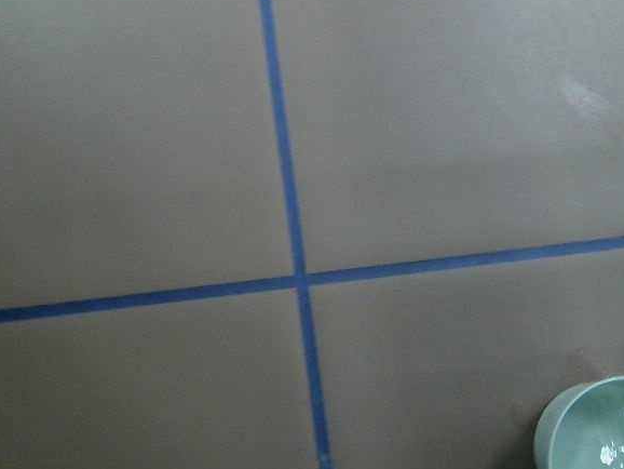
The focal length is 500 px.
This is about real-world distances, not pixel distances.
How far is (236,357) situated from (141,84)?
0.224 metres

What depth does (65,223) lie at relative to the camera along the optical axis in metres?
0.382

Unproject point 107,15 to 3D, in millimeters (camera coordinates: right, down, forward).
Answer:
(-163, -175, 408)

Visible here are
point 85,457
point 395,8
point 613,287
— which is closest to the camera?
point 85,457

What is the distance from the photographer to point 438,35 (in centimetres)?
42.0

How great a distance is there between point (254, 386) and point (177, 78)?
24.6 centimetres

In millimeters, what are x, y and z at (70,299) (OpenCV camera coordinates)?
(-178, 48, 374)

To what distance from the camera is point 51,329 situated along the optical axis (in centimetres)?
37.0

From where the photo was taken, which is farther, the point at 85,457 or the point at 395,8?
the point at 395,8

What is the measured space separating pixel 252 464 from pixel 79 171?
10.02 inches

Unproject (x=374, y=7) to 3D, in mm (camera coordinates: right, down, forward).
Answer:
(52, -189, 420)

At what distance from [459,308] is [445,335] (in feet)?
0.078

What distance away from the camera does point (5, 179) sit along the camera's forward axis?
385 millimetres

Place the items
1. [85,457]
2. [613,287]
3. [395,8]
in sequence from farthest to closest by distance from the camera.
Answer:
[395,8]
[613,287]
[85,457]

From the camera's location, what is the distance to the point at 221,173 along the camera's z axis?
1.292ft

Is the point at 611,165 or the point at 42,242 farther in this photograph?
the point at 611,165

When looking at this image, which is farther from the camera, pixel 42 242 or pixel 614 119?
pixel 614 119

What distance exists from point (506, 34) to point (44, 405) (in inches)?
18.29

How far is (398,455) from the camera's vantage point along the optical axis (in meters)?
0.369

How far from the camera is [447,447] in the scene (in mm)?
371

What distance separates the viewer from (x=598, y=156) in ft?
1.347

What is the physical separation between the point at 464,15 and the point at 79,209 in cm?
34.8

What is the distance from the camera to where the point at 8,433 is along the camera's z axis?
358 mm
